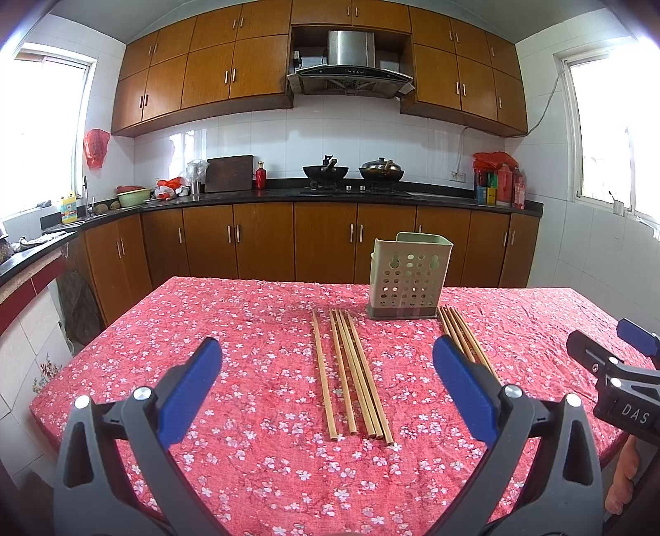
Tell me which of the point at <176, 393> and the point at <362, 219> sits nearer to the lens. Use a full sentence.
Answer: The point at <176, 393> and the point at <362, 219> differ in depth, and the closer of them is the point at <176, 393>.
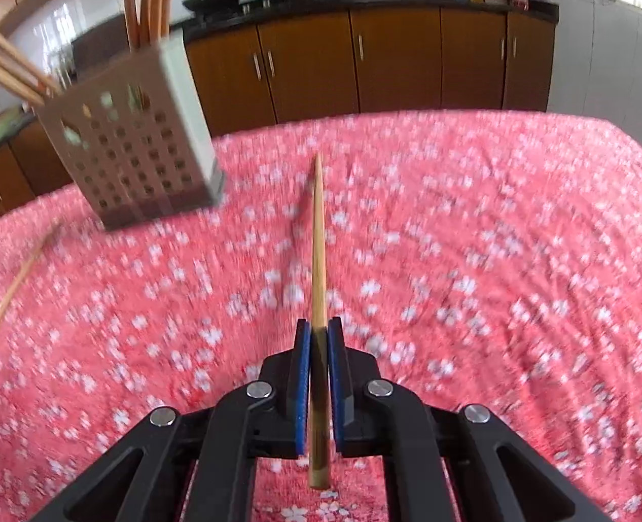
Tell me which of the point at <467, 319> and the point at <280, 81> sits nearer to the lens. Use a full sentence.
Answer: The point at <467, 319> and the point at <280, 81> differ in depth, and the closer of them is the point at <467, 319>.
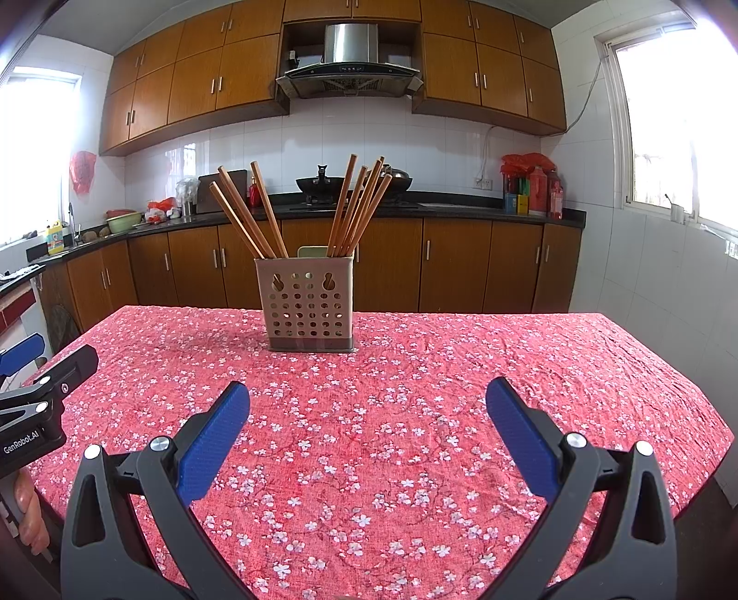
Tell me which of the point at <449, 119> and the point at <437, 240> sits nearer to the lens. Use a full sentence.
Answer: The point at <449, 119> and the point at <437, 240> differ in depth, and the closer of them is the point at <437, 240>.
